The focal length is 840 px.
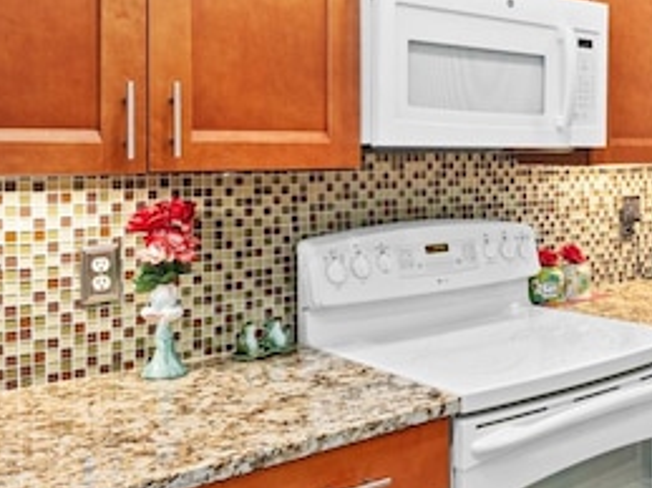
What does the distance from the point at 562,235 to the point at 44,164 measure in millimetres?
1658

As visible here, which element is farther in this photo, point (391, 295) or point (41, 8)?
point (391, 295)

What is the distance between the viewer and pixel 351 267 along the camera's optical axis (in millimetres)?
2067

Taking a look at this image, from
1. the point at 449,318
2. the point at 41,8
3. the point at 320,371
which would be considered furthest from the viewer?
the point at 449,318

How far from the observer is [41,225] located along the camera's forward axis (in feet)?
6.09

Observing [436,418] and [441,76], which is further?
[441,76]

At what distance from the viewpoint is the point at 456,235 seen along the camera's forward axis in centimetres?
224

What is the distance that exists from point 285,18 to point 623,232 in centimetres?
161

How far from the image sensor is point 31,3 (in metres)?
1.56

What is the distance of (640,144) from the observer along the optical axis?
2.41m

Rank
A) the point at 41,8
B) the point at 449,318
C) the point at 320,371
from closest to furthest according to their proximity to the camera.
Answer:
the point at 41,8, the point at 320,371, the point at 449,318

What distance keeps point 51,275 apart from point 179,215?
0.94ft

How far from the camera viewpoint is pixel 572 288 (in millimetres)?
2516

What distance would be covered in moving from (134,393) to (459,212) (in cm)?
106

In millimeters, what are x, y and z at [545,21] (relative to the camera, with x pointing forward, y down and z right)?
(2025, -565, 550)

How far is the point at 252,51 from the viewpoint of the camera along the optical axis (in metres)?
1.75

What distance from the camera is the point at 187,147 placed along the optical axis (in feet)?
5.57

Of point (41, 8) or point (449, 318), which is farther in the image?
point (449, 318)

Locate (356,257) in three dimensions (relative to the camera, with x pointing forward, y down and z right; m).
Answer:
(2.08, 0.03, 0.08)

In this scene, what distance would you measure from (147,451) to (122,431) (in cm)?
13

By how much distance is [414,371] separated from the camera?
1799 millimetres

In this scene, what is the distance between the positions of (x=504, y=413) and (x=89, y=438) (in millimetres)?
741

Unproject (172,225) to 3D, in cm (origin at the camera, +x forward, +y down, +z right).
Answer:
(181, -4, -30)
